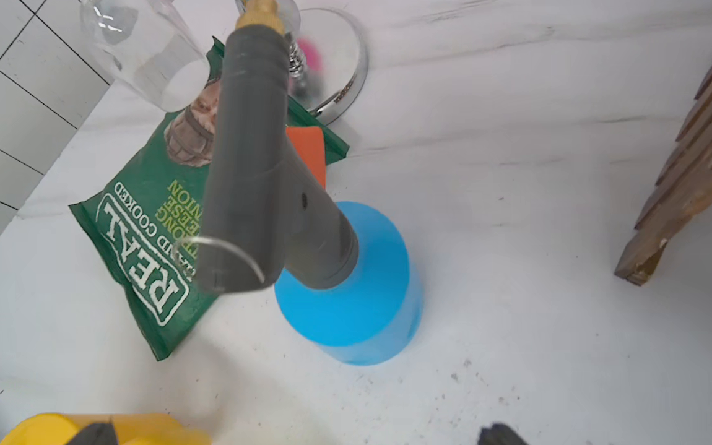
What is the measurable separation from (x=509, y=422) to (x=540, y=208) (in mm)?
152

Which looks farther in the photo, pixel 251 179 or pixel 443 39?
pixel 443 39

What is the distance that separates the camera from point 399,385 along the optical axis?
32.9 cm

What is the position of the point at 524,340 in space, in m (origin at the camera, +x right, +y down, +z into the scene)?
(0.118, 0.079, 0.323)

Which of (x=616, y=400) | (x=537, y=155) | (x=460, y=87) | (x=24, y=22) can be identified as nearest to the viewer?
(x=616, y=400)

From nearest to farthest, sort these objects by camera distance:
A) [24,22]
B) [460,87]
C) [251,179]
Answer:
[251,179] → [460,87] → [24,22]

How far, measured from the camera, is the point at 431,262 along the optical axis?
0.357 meters

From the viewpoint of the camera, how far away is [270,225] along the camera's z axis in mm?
134

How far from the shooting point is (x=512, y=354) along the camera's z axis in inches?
12.66

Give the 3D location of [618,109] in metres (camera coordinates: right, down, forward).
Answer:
(0.208, -0.086, 0.370)

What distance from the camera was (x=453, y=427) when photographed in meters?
0.312

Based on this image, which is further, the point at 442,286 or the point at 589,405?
the point at 442,286

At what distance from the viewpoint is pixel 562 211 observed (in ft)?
1.148

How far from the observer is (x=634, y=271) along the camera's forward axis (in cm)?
30.8

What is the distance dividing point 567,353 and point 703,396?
72mm

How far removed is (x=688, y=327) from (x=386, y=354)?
0.195m

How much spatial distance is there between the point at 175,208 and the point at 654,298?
379 millimetres

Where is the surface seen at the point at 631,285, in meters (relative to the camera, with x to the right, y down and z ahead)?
(0.188, 0.040, 0.322)

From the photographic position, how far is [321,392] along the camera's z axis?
0.339 m

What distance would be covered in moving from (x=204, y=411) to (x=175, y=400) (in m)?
0.032

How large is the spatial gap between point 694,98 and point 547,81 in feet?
0.329

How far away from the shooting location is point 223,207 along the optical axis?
12.5 cm

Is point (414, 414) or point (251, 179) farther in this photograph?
point (414, 414)
